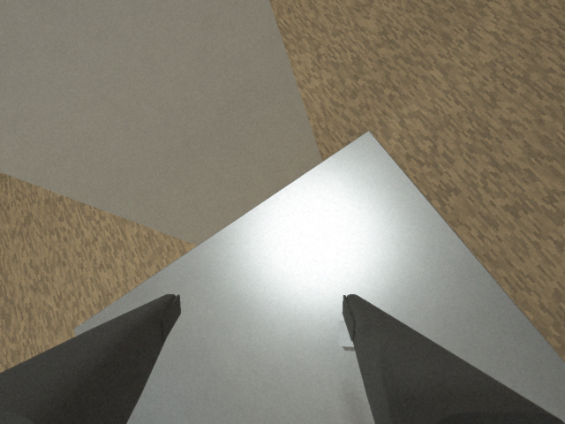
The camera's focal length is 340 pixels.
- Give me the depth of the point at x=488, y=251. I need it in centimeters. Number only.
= 120.8
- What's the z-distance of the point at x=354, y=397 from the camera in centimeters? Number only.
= 38.9
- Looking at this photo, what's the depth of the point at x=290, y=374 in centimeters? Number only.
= 41.3
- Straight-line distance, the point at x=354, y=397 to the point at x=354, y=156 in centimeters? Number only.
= 29.9
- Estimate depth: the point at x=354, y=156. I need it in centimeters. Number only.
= 46.8
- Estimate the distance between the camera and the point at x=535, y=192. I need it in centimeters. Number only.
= 122.3
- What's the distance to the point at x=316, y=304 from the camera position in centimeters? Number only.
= 42.7
